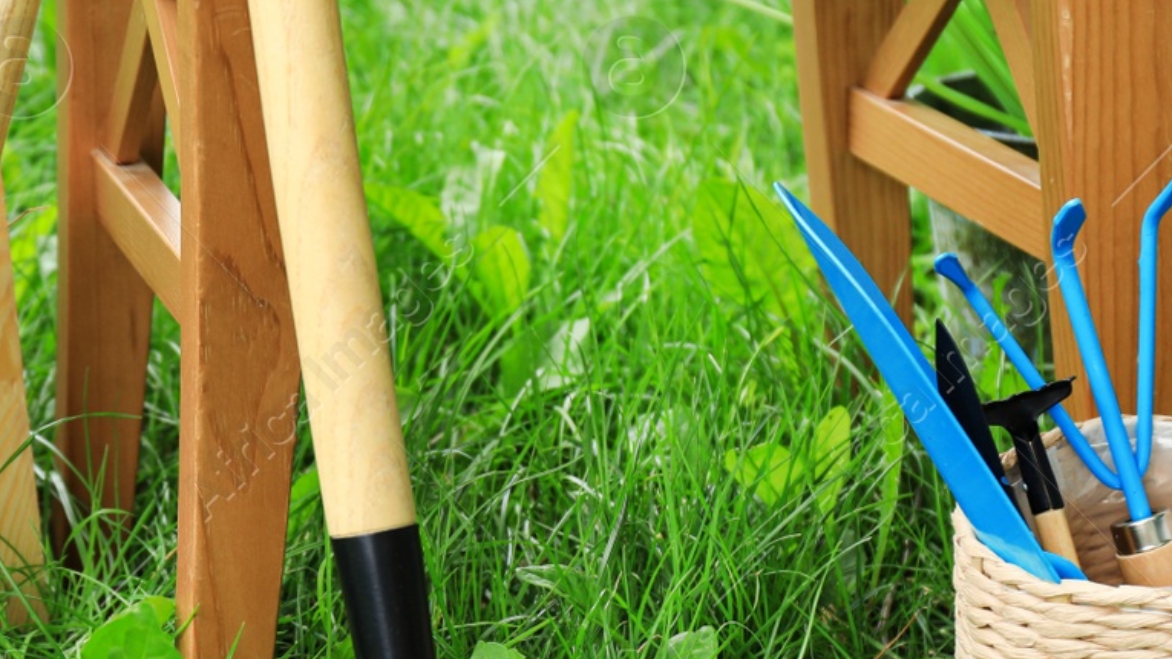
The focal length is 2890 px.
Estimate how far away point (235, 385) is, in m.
1.07
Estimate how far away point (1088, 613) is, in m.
1.01
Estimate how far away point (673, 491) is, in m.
1.22
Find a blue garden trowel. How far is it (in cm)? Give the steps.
Position in the image: (927, 403)
Edge pixels: (785, 187), (1045, 580)
Size in the image = sqrt((1045 - 785)**2 + (580 - 187)**2) = 471 px
Physical size ~ 16.8 cm
Depth = focal length * physical size / size in the image = 2890 * 16.8 / 471 = 103.1 cm
